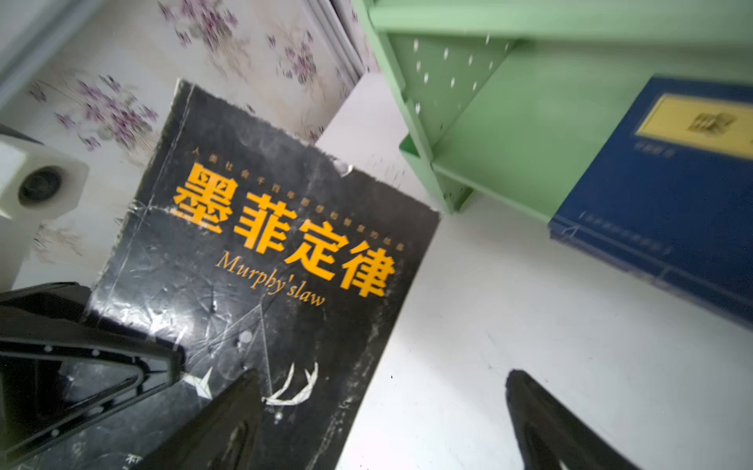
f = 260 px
the yellow label approach-axis distance ahead of gripper (mm): 140
wrist-cam vertical offset from the gripper axis to the yellow label (mm; use signs: + is up): +76
the yellow label horizontal side vs hand: right
